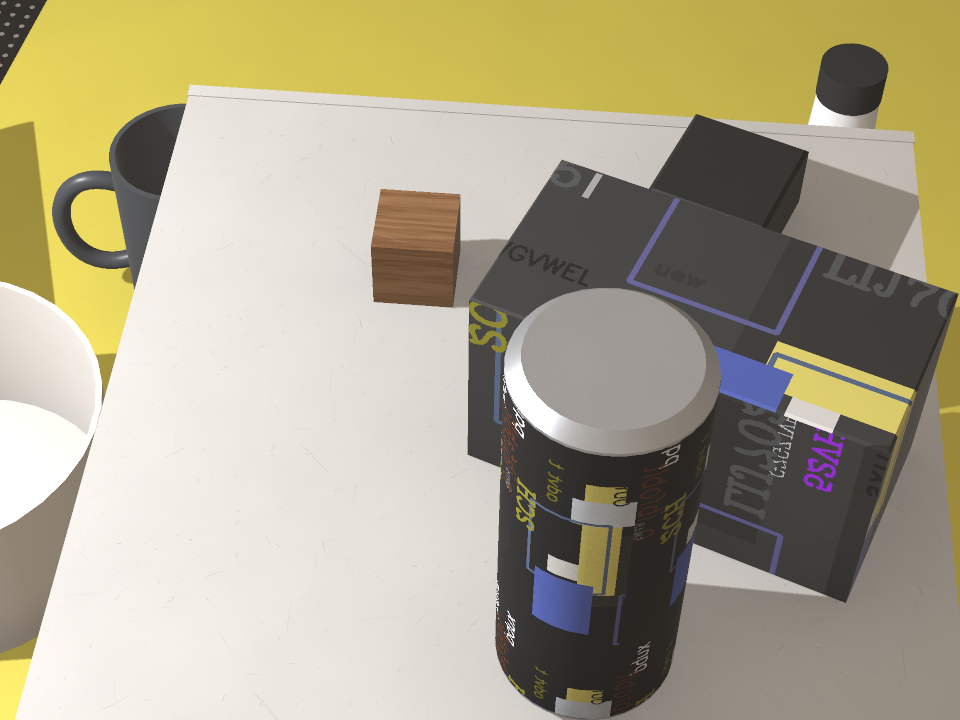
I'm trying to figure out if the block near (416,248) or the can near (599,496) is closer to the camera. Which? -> the can
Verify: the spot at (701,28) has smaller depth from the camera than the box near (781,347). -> nope
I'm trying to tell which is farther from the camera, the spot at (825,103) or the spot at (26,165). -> the spot at (26,165)
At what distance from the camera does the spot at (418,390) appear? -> 61.3 centimetres
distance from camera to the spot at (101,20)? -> 119.9 centimetres
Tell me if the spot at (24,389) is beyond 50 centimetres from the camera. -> yep
